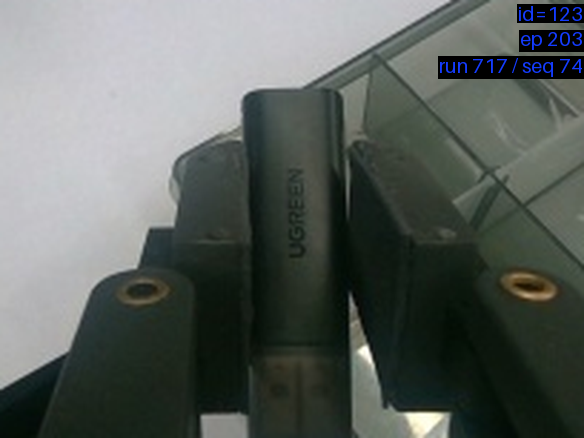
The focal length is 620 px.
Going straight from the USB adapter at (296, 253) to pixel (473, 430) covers 4 cm.
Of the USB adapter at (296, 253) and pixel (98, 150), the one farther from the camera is pixel (98, 150).
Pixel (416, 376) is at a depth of 8 cm.
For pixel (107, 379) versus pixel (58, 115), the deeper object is pixel (58, 115).
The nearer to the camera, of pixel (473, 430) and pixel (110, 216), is pixel (473, 430).
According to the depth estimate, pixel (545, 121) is 20 cm from the camera.
